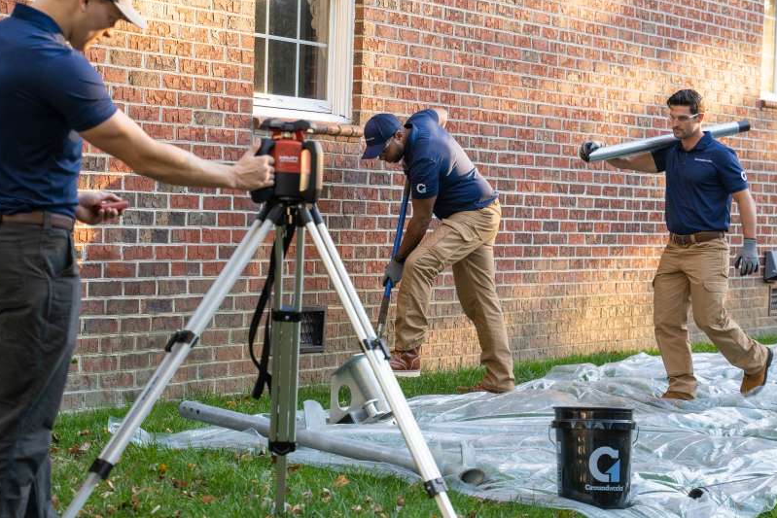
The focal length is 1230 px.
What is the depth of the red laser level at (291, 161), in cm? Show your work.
Edge pixels: (287, 120), (287, 202)
Actual size ≈ 30.9 cm
Apparent size = 202 - 120 = 82 px
Distance = focal length * actual size / apparent size = 1230 * 30.9 / 82 = 463.5 cm
